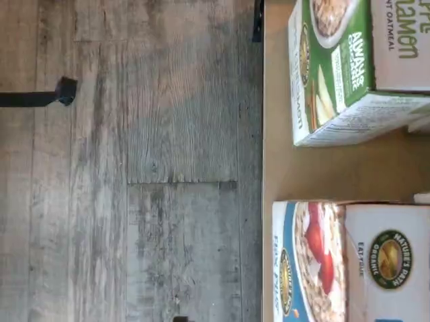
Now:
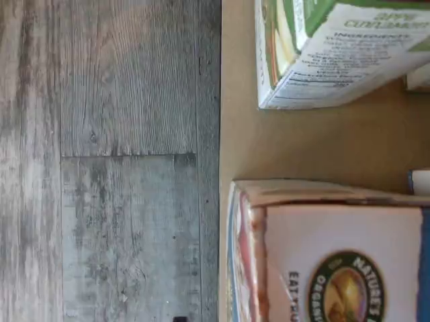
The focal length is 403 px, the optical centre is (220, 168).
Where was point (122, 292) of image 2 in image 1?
[176, 296]
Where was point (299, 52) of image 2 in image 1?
[338, 114]
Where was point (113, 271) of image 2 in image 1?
[168, 278]
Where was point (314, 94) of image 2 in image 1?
[340, 136]
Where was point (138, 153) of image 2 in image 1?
[189, 180]
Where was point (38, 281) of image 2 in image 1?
[106, 286]
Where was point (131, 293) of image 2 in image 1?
[183, 297]
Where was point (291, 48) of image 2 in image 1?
[331, 110]
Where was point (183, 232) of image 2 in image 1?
[226, 246]
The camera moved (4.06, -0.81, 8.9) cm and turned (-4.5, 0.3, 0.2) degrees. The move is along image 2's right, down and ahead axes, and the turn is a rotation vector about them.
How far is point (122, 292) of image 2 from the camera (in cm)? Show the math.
Same point in image 1: (176, 296)
Lens distortion: small
Without the rotation = (176, 296) rotated by (4.5, -0.3, -0.2) degrees = (175, 262)
Shift in x = 175 − 122 = 53 px
Pixels from centre = 175 − 220 = -45 px
Depth = (focal length × move right − pixels from centre × move ahead) / shift = (403 × 4.06 − (-45) × 8.9) / 53 = (1636.18 − (-400.5)) / 53 = 2036.68 / 53 = 38.4 cm
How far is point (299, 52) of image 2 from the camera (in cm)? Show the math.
Same point in image 1: (338, 114)
Lens distortion: small
Without the rotation = (338, 114) rotated by (4.5, -0.3, -0.2) degrees = (337, 81)
Shift in x = 337 − 299 = 38 px
Pixels from centre = 337 − 220 = 117 px
Depth = (focal length × move right − pixels from centre × move ahead) / shift = (403 × 4.06 − 117 × 8.9) / 38 = (1636.18 − 1041.3) / 38 = 594.88 / 38 = 15.7 cm
